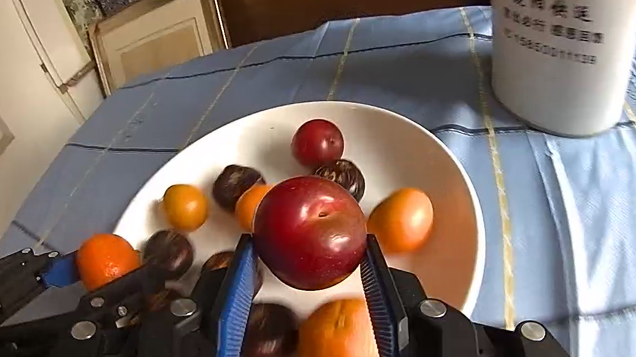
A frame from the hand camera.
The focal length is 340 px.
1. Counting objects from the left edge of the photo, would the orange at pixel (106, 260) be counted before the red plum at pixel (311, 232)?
yes
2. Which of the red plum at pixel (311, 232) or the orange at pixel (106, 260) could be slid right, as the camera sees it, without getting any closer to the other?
the red plum
